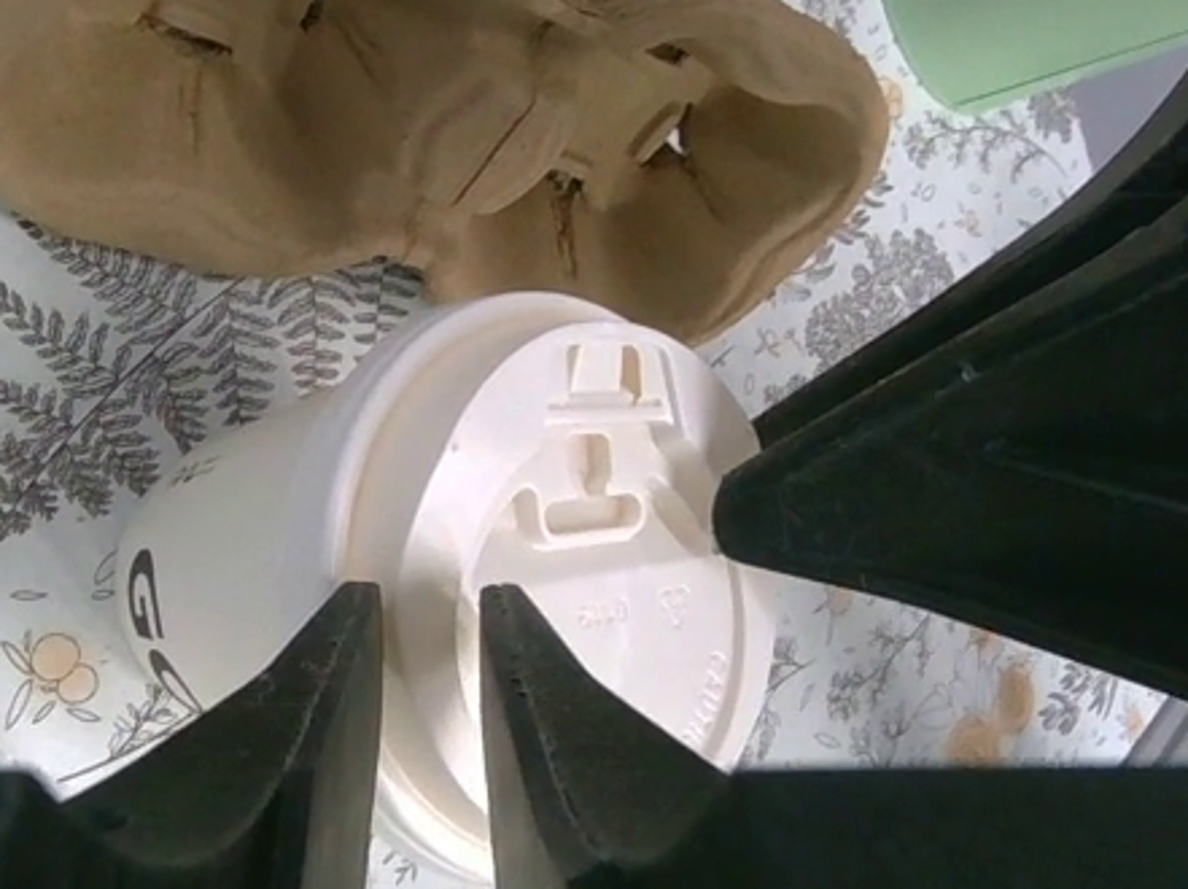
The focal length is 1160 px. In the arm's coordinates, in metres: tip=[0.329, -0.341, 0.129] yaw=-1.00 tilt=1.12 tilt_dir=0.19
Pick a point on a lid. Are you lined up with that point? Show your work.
Lid: pixel (540, 488)
Where the gripper would land if it went straight down: (426, 592)
Offset right in the picture ≈ 0.021 m
Offset up in the picture ≈ 0.014 m
Picture right, in the arm's axes = (cos(yaw), sin(yaw)) = (cos(-1.00), sin(-1.00)) = (0.540, -0.841)
Picture up, in the arm's axes = (-sin(yaw), cos(yaw)) = (0.841, 0.540)
Move = offset right · picture right + offset up · picture up = 0.021 · (0.540, -0.841) + 0.014 · (0.841, 0.540) = (0.023, -0.010) m
Target = tip + move = (0.329, -0.341) + (0.023, -0.010) = (0.352, -0.351) m
Distance to move = √(0.023² + (-0.010)²) = 0.025 m
Lined up (within 0.02 m)? 0.025 ≥ 0.02, so no
